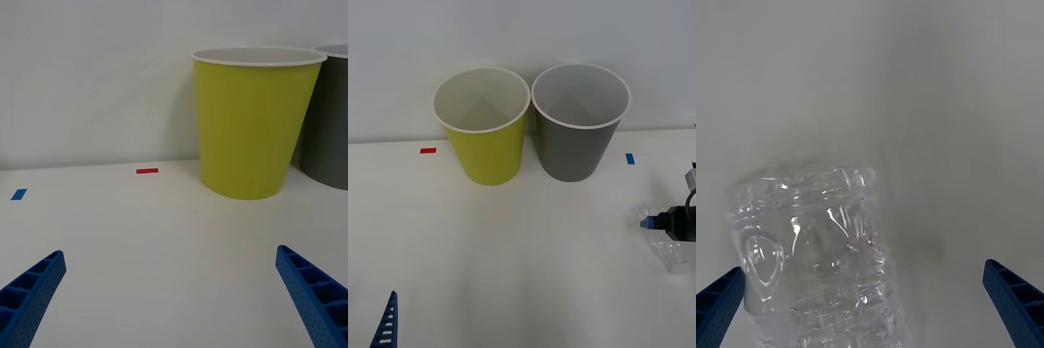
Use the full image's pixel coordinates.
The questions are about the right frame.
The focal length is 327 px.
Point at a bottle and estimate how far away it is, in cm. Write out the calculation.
Pixel: (820, 303)
Opposite edges: (754, 322), (893, 293)
Span in pixels = √((893 - 754)² + (322 - 293)²) = 142 px
True span ≈ 7.5 cm
Distance = focal length × true span / span in pixels = 327 × 7.5 / 142 = 17.3 cm
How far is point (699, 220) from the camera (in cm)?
17.7
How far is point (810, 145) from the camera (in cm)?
17.2
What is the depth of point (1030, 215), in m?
0.156
